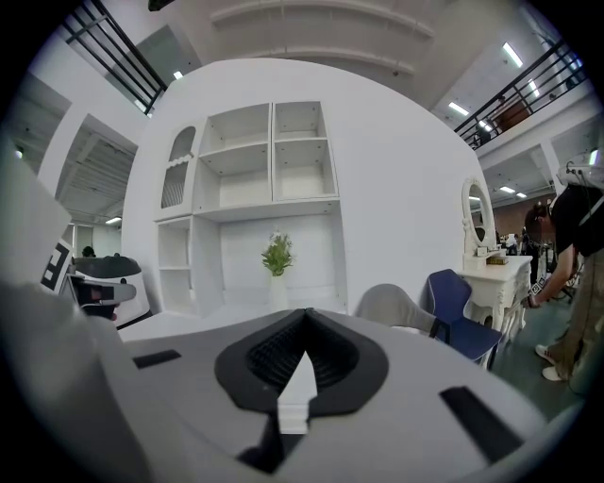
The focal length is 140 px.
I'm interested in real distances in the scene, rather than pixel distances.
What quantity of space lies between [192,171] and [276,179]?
0.43m

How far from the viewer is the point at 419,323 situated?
2.051 feet

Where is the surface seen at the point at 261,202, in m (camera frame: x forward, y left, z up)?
(0.566, 0.174, 0.163)

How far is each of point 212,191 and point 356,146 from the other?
950 mm

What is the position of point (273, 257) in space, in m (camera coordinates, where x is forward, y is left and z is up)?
(0.496, 0.109, -0.054)

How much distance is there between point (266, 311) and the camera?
652mm

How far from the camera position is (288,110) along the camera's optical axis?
0.65m

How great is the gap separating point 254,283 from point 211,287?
0.770 feet

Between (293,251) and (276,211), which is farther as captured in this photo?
(293,251)

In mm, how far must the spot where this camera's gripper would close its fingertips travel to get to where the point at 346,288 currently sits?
513

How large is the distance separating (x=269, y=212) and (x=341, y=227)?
0.35 m

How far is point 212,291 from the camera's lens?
0.67 metres

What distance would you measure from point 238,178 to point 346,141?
75.4 cm

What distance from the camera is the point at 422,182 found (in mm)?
827

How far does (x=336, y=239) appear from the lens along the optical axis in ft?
2.23

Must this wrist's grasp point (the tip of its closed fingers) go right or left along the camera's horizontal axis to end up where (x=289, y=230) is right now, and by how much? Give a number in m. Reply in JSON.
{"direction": "left", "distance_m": 0.076}

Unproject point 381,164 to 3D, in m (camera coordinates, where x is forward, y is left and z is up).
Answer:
(0.823, -0.521, 0.518)

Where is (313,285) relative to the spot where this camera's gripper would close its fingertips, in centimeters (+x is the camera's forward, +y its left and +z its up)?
(67.8, -6.2, -19.3)

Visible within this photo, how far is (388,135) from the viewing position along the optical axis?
2.744 ft

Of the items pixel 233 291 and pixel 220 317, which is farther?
pixel 233 291

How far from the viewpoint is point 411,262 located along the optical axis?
2.631 feet

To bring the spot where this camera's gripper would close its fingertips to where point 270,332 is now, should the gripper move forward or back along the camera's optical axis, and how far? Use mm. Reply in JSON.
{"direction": "back", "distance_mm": 35}

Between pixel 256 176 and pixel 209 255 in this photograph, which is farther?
pixel 256 176

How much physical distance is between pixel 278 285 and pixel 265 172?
0.68 meters

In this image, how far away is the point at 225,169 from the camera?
0.74m
